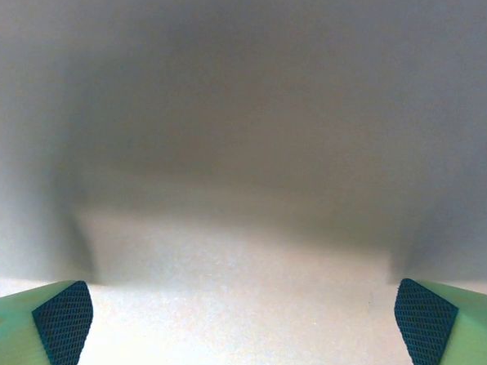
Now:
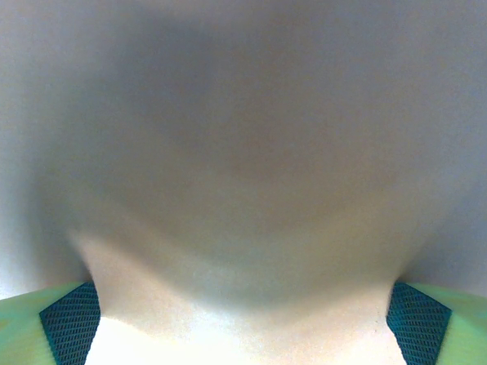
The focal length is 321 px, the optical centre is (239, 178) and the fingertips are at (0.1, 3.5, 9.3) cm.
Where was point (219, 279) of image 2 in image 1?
[222, 257]
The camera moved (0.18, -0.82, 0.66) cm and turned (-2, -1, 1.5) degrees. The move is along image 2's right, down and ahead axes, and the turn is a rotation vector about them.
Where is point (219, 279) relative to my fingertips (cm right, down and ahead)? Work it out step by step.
In image 1: (222, 257)
Lens distortion: small
Corrected for the turn = (222, 257) rotated by (2, 1, -1.5) degrees = (230, 246)
Shift in y = 246 - 279 = -33 px
Pixels from centre = 246 - 178 = 68 px
Depth = (focal length * move down - pixels from centre * move ahead) / shift = (321 * (-0.82) - 68 * 0.66) / (-33) = (-263.22 - 44.88) / (-33) = -308.1 / (-33) = 9.3 cm
Right of the camera = (x - centre x) * depth / focal length = (219 - 239) * 9.3 / 321 = -0.6 cm
Down from the camera = (y - centre y) * depth / focal length = (279 - 178) * 9.3 / 321 = 2.9 cm
From the fingertips = (right, down, depth) - fingertips = (-0.6, 2.9, 9.3) - (0.1, 3.5, 9.3) = (-0.7, -0.6, 0.0) cm
Is that point where the fingertips would close? yes
